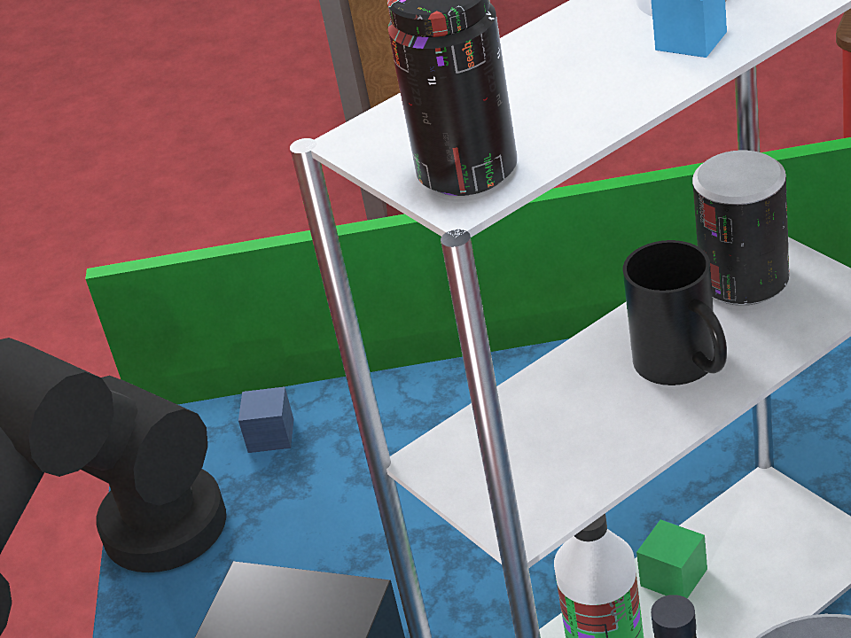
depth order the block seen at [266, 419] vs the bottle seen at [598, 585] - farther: block
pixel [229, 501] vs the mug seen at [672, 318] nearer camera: mug seen at [672, 318]
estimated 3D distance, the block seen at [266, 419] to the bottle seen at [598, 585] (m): 0.5
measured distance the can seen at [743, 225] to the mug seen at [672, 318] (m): 0.1
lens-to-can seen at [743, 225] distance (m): 1.4
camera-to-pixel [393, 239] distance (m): 1.9
